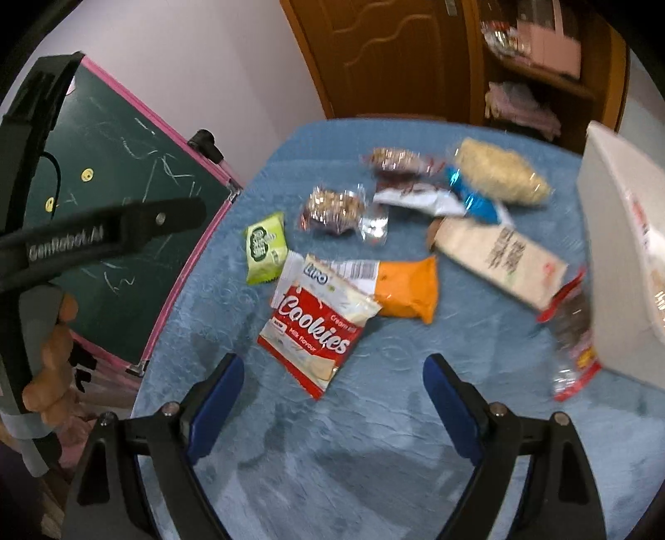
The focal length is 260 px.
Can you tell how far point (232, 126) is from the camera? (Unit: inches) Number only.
31.4
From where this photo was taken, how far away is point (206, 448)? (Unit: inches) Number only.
2.7
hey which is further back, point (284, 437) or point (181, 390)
point (181, 390)
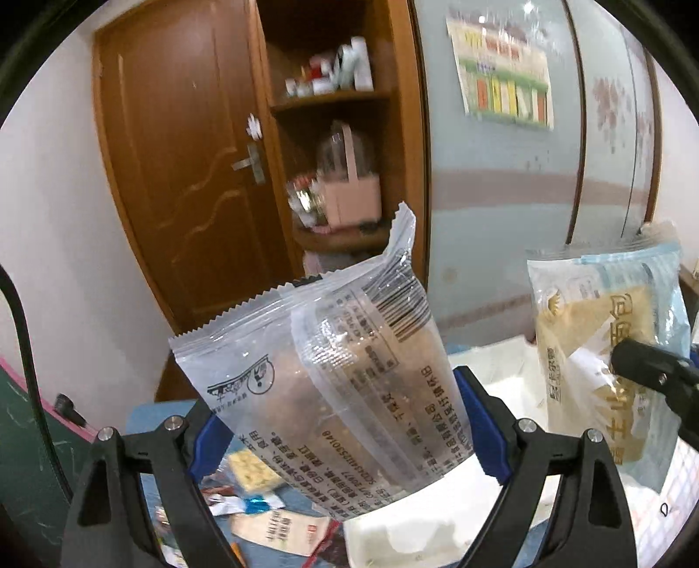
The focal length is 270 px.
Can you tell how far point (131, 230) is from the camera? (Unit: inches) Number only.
40.9
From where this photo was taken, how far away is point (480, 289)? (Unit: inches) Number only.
34.4
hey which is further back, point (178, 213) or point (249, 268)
point (249, 268)
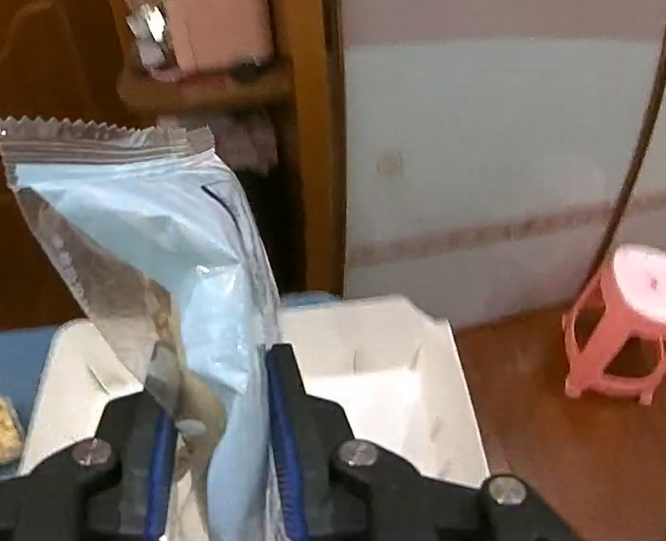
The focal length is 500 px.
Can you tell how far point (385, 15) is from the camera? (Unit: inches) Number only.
25.8
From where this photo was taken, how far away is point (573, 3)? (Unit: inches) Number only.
27.5
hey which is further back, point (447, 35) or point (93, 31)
point (93, 31)
